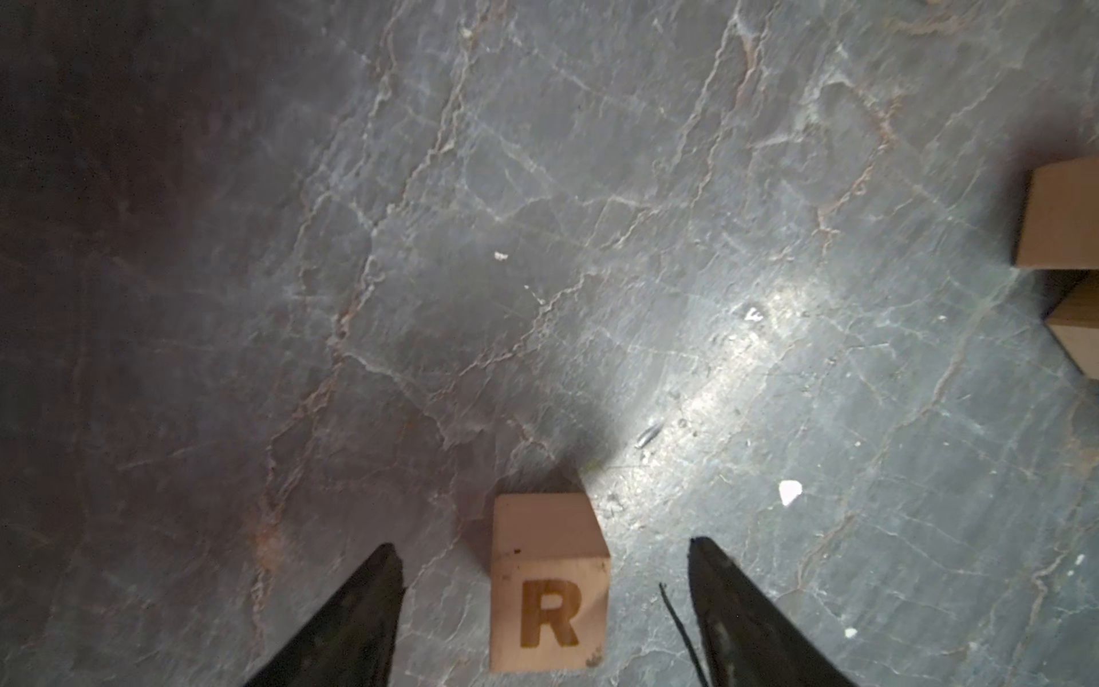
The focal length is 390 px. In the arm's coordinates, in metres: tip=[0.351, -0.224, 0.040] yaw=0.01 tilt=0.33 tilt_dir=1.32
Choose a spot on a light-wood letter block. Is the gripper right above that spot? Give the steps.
Light-wood letter block: pixel (551, 554)
Where the gripper would land: (544, 549)
Gap right in the image ≈ 0.002 m
Gap up in the image ≈ -0.001 m
Image right, in the arm's axes = (cos(yaw), sin(yaw)) = (cos(0.01), sin(0.01)) = (1.000, 0.010)
Image up, in the arm's axes = (-sin(yaw), cos(yaw)) = (-0.010, 1.000)
Move = gap right * image right + gap up * image up = 0.002 * (1.000, 0.010) + (-0.001) * (-0.010, 1.000) = (0.002, -0.001) m
Goal = tip + move = (0.351, -0.224) + (0.002, -0.001) = (0.353, -0.225) m
Distance to move = sqrt(0.002^2 + (-0.001)^2) = 0.002 m
Lined up (within 0.02 m)? 0.002 < 0.02, so yes
